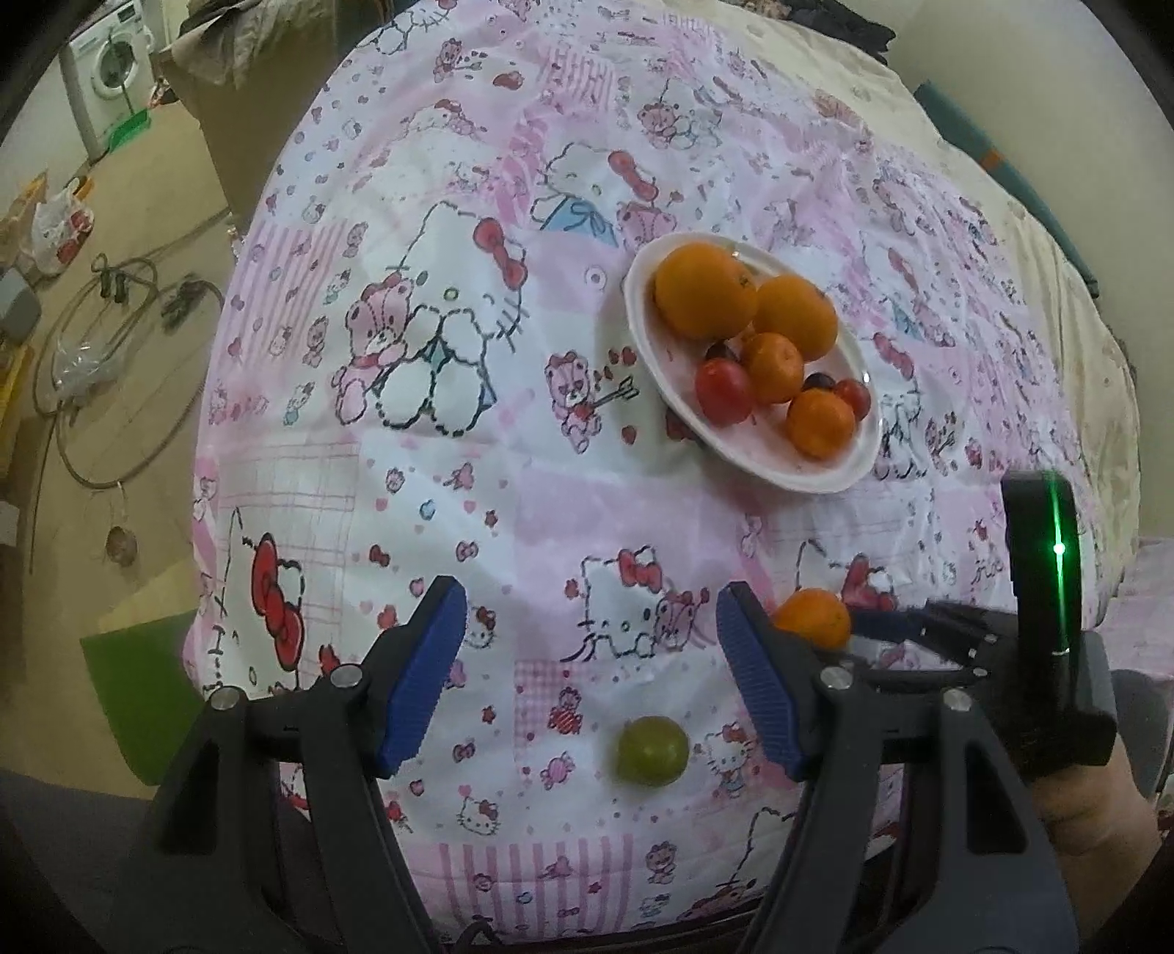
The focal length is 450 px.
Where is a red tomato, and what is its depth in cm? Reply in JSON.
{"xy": [723, 382], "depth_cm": 23.2}
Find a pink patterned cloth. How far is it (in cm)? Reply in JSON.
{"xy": [430, 392], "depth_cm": 18.8}
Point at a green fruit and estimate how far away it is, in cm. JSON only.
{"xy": [654, 746], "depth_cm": 15.9}
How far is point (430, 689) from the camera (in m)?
0.08
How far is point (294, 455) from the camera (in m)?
0.17
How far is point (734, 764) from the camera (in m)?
0.17
